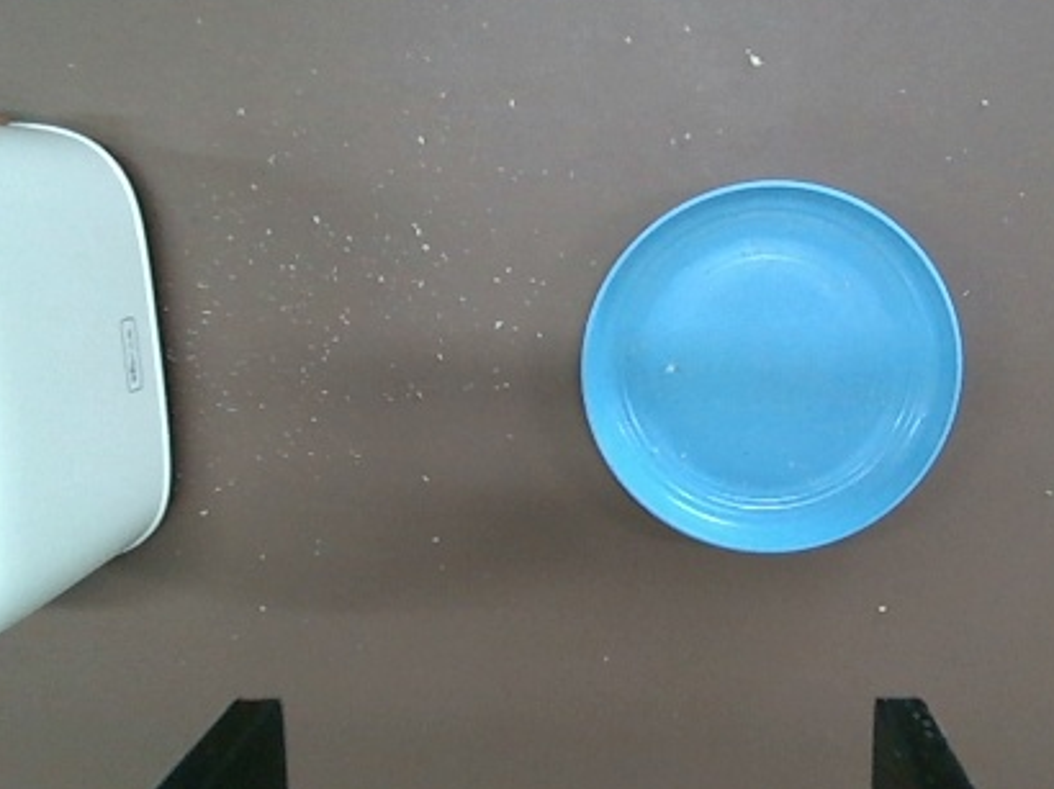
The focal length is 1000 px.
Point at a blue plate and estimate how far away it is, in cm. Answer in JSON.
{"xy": [772, 355], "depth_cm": 53.5}
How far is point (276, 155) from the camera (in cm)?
52.3
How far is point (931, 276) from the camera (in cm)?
51.0
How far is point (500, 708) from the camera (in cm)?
57.8
